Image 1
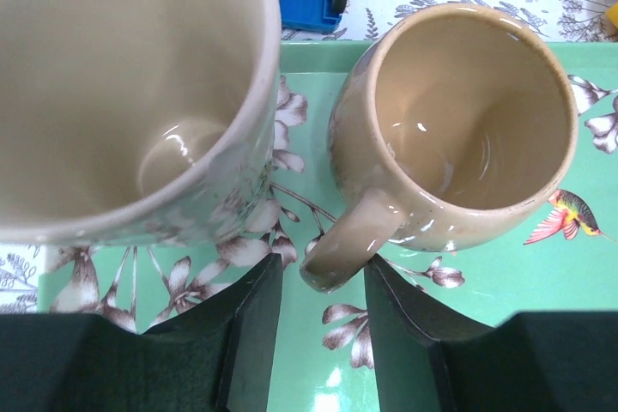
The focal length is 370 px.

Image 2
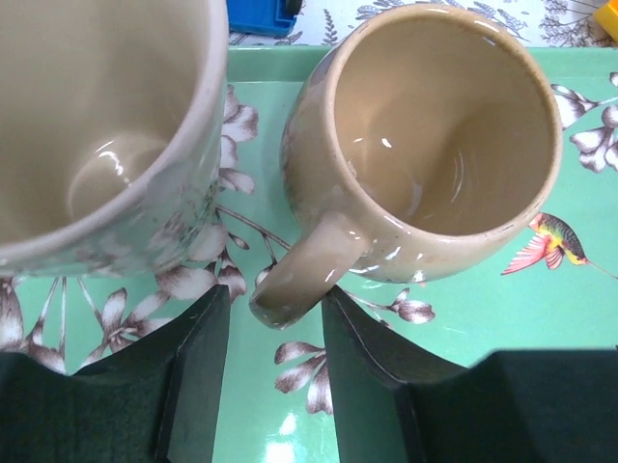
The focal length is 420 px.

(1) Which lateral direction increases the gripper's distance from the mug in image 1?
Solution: Left.
